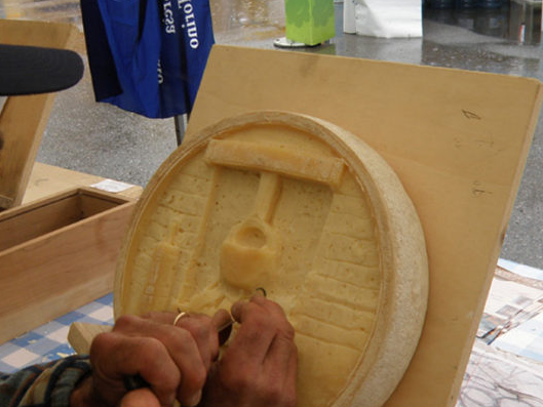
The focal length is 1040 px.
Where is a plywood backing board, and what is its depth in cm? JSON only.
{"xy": [453, 210], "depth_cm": 99.4}
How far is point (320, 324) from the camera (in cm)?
99.5
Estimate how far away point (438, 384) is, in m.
0.97
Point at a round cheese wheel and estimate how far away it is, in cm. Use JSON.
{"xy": [291, 254], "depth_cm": 103.9}
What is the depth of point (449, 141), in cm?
100.9
